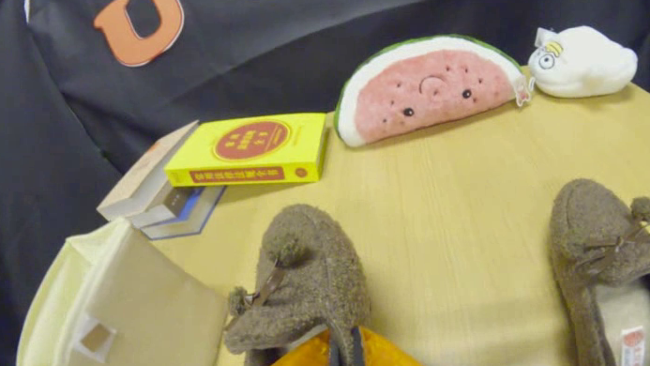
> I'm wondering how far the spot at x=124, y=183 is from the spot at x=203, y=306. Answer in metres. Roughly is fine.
approx 0.40 m
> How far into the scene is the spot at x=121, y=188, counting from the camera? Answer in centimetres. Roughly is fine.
50 cm.
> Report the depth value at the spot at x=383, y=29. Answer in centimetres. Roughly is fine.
The camera is 61 cm from the spot at x=383, y=29.
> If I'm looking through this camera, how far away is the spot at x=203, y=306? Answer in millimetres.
Roughly 269 mm from the viewpoint.
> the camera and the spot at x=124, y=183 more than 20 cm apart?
yep
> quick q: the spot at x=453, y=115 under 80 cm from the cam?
yep
